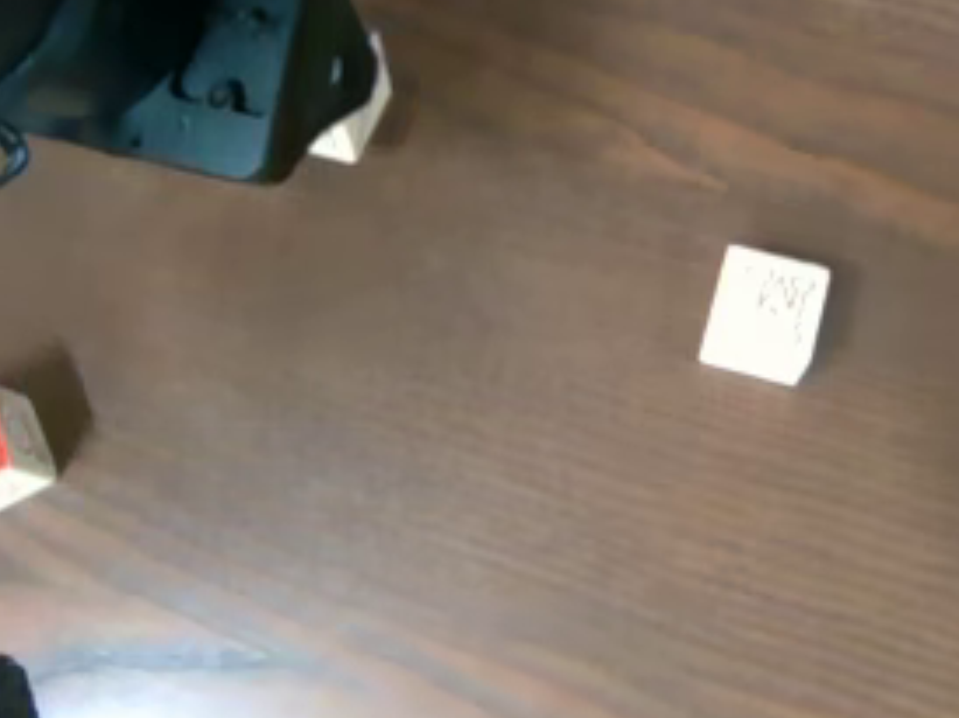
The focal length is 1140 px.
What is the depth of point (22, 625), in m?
0.337
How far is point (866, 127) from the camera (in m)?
0.371
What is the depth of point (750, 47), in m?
0.380
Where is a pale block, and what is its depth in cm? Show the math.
Position in the image: (771, 295)
Edge pixels: (752, 373), (780, 257)
Apparent size = √((780 - 752)² + (373 - 257)²) = 119 px
Actual size ≈ 3.4 cm
Distance = focal length × actual size / apparent size = 1140 × 3.4 / 119 = 32.6 cm
